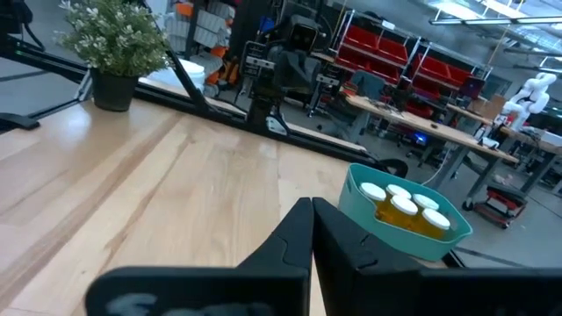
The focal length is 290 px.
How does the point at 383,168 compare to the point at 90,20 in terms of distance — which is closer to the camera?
the point at 90,20

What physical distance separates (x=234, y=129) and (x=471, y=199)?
3.438 m

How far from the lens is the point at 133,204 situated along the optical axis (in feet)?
1.194

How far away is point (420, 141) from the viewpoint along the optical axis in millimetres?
4416

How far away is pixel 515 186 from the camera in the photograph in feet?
10.783

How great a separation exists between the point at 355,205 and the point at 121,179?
348mm

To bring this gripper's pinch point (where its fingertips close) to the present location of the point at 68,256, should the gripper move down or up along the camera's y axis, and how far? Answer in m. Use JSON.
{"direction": "down", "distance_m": 0.076}

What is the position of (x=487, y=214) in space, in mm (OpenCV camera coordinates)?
(2306, 624, 3173)

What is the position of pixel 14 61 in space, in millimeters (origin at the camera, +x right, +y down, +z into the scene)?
(-601, -220, 632)

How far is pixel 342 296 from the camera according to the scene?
0.224 feet

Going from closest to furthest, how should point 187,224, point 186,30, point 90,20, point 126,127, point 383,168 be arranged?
point 187,224, point 90,20, point 126,127, point 383,168, point 186,30

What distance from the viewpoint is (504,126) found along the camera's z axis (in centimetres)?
289.4

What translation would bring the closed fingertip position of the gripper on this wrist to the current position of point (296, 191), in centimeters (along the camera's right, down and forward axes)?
(1.5, 4.3, 42.8)

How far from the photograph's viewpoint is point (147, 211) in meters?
0.361

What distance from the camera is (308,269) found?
0.197ft

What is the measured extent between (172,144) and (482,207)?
3687 millimetres

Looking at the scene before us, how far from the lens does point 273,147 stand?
2.288 feet

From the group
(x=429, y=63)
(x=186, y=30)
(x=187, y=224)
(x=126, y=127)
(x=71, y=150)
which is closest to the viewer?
(x=187, y=224)

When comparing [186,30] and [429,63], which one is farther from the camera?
[429,63]

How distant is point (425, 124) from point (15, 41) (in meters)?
2.837

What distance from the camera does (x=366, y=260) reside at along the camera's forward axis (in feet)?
0.198

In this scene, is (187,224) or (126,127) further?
(126,127)

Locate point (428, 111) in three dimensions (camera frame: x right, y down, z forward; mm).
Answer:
(1948, -635, 3800)

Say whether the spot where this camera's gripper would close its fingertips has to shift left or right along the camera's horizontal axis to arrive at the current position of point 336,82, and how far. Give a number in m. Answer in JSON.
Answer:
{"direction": "right", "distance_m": 0.089}

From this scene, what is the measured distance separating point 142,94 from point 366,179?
55.5cm

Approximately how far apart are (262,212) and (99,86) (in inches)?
15.90

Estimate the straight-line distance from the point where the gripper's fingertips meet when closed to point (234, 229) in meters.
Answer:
0.299
